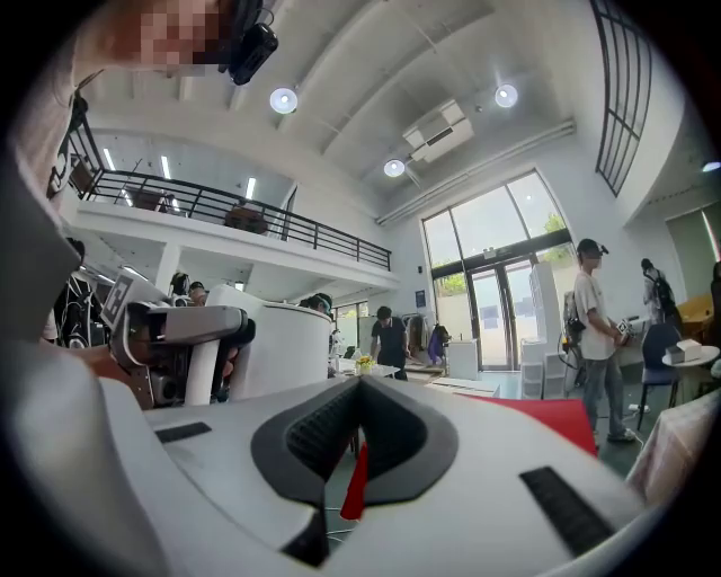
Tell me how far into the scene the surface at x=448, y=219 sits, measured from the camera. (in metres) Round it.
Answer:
3.93
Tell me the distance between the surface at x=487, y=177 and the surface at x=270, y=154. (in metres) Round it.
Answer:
5.07
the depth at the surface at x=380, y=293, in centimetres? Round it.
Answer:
489
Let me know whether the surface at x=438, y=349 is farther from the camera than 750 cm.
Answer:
no
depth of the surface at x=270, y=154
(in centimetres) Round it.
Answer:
316
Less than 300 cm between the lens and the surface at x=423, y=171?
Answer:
no
